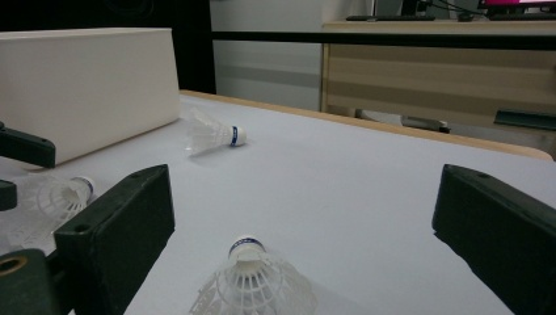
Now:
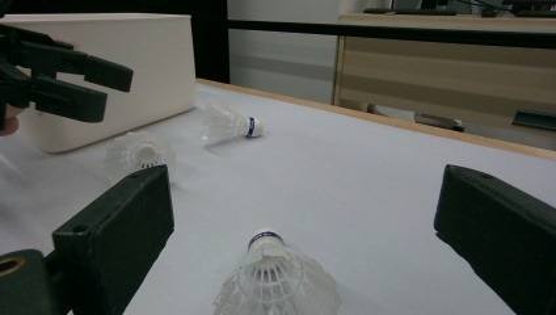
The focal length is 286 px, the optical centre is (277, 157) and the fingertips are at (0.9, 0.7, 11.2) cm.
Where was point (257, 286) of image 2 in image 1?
[238, 293]
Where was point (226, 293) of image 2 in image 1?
[204, 301]
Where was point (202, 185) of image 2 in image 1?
[185, 196]
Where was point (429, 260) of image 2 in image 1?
[418, 261]
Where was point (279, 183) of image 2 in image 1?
[263, 190]
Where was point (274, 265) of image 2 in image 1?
[255, 271]
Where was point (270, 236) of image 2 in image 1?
[250, 243]
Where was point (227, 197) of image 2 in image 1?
[210, 206]
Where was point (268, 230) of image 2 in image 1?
[248, 236]
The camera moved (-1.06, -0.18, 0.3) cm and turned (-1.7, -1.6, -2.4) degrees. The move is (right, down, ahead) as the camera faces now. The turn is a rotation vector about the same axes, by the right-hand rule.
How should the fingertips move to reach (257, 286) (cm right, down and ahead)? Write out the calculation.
In image 1: (238, 293)
Lens distortion: small
Corrected for the turn = (238, 293) rotated by (1.7, 1.6, 2.4) degrees = (241, 281)
Parallax in x = 241 − 257 = -16 px
Pixels from centre = 241 − 277 = -36 px
Depth = (focal length × move right − pixels from centre × move ahead) / parallax = (286 × (-1.06) − (-36) × 0.3) / (-16) = (-303.16 − (-10.8)) / (-16) = -292.36 / (-16) = 18.3 cm
Right of the camera = (x − centre x) × depth / focal length = (257 − 277) × 18.3 / 286 = -1.3 cm
Down from the camera = (y − centre y) × depth / focal length = (286 − 157) × 18.3 / 286 = 8.3 cm
From the fingertips = (right, down, depth) − fingertips = (-1.3, 8.3, 18.3) − (0.9, 0.7, 11.2) = (-2.2, 7.6, 7.1) cm
Would closing now pinch that exact spot? no
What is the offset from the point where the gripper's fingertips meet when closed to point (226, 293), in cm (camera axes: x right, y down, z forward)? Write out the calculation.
In image 1: (204, 301)
Lens distortion: small
Corrected for the turn = (204, 301) rotated by (1.7, 1.6, 2.4) degrees = (208, 287)
Parallax in x = 208 − 226 = -18 px
Pixels from centre = 208 − 277 = -69 px
Depth = (focal length × move right − pixels from centre × move ahead) / parallax = (286 × (-1.06) − (-69) × 0.3) / (-18) = (-303.16 − (-20.7)) / (-18) = -282.46 / (-18) = 15.7 cm
Right of the camera = (x − centre x) × depth / focal length = (226 − 277) × 15.7 / 286 = -2.8 cm
Down from the camera = (y − centre y) × depth / focal length = (293 − 157) × 15.7 / 286 = 7.5 cm
From the fingertips = (right, down, depth) − fingertips = (-2.8, 7.5, 15.7) − (0.9, 0.7, 11.2) = (-3.7, 6.8, 4.5) cm
Would closing now pinch that exact spot? no
